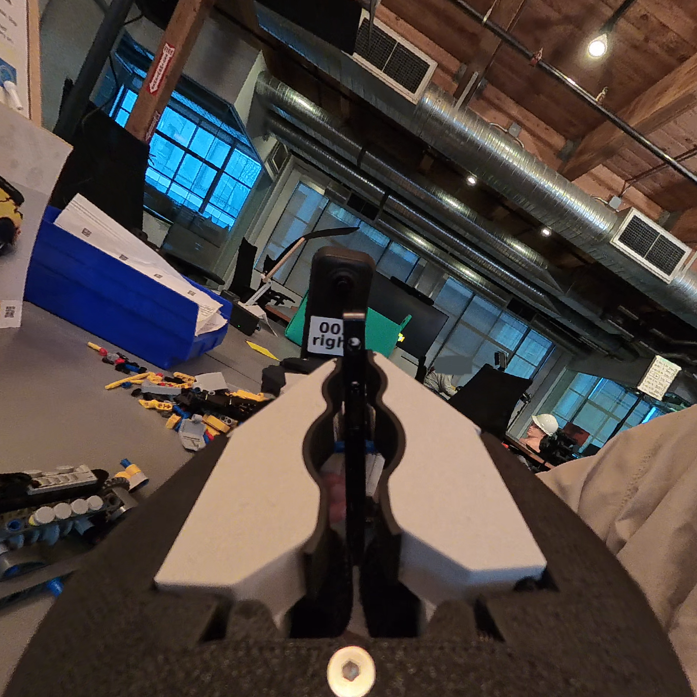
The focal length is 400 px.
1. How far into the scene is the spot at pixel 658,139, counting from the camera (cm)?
338 centimeters
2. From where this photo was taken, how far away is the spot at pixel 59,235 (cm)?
50 centimeters
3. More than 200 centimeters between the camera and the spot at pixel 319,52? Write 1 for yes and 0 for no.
1
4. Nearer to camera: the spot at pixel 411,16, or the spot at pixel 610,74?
The spot at pixel 610,74
